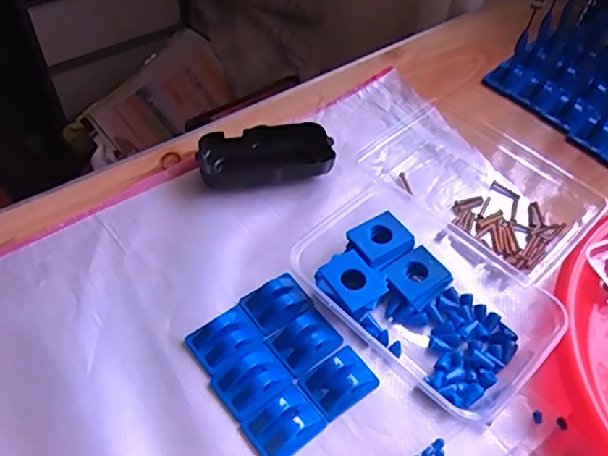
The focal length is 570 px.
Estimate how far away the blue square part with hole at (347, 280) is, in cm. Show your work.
Opposite edges: (321, 265), (371, 310)
Actual size ≈ 4.7 cm
Size in the image = √((371 - 321)² + (310 - 265)²) = 67 px
Depth = focal length × actual size / size in the image = 570 × 4.7 / 67 = 40.0 cm
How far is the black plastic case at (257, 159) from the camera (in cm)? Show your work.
Opposite edges: (198, 164), (333, 145)
Actual size ≈ 11.5 cm
Size in the image = √((333 - 198)² + (164 - 145)²) = 136 px
Depth = focal length × actual size / size in the image = 570 × 11.5 / 136 = 48.2 cm
